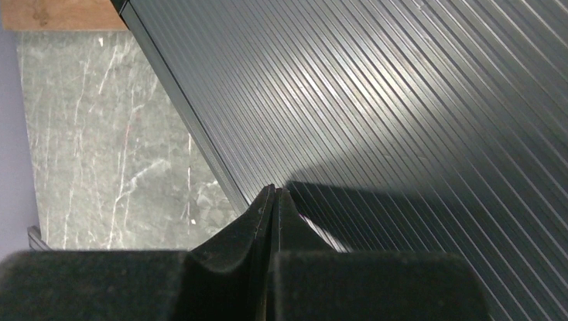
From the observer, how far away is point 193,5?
0.546 ft

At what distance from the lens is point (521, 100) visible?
9.4cm

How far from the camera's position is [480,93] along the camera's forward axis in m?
0.100

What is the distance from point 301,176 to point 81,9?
41.8 cm

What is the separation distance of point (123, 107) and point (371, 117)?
37.8 cm

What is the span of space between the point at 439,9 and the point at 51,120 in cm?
64.6

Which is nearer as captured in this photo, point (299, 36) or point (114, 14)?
point (299, 36)

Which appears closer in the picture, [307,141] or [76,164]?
[307,141]

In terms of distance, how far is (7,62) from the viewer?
65.2cm

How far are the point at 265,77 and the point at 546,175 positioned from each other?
107 millimetres

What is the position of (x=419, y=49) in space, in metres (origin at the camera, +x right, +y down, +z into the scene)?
(0.044, -0.036, 0.107)

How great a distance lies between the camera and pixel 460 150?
0.348ft

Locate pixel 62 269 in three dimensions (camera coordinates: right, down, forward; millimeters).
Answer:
(-21, 11, 33)

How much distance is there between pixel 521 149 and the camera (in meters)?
0.097

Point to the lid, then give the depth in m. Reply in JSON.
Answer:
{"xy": [419, 84], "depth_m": 0.110}

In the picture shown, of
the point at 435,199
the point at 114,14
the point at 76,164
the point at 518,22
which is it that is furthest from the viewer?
the point at 76,164

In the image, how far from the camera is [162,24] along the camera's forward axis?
18.4cm

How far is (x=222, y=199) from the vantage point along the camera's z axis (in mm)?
334
